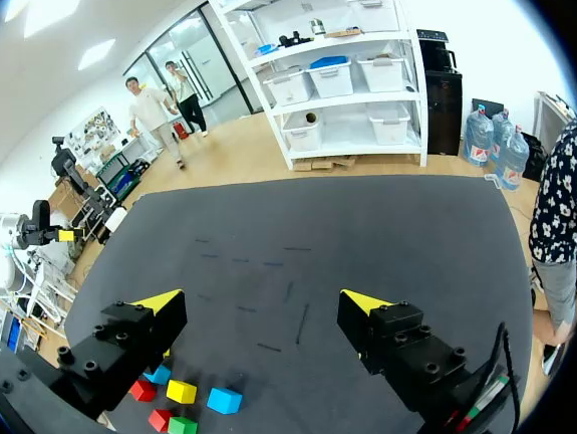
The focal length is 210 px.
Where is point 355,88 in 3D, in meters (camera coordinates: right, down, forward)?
(0.469, -0.854, 1.189)

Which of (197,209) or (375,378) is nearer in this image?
(375,378)

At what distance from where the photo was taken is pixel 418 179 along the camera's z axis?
13.90 inches

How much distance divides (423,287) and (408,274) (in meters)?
0.030

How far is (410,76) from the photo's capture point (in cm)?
103.5

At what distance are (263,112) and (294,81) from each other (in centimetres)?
216.1

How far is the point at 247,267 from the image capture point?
13.76 inches

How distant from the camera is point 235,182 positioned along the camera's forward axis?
1.936 metres

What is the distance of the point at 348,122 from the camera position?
65.46 inches

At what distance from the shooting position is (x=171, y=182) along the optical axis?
8.208ft

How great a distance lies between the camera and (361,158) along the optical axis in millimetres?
1552

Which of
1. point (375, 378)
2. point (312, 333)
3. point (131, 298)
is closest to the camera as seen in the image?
point (375, 378)

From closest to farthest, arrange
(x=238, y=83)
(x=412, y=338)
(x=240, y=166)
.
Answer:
(x=412, y=338) → (x=240, y=166) → (x=238, y=83)

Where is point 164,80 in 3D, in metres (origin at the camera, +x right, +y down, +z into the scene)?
(-2.232, -2.560, 2.829)

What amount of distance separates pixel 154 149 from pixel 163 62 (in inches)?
69.98

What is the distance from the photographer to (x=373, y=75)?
101.1 centimetres

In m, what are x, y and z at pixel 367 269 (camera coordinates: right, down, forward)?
(0.113, 0.073, 0.279)

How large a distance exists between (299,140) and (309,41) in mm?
781

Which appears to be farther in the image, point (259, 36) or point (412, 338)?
point (259, 36)

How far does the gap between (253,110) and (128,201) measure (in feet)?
8.372

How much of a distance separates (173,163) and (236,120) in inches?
51.08

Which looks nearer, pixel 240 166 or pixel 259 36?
pixel 259 36

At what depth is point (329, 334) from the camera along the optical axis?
23.5cm
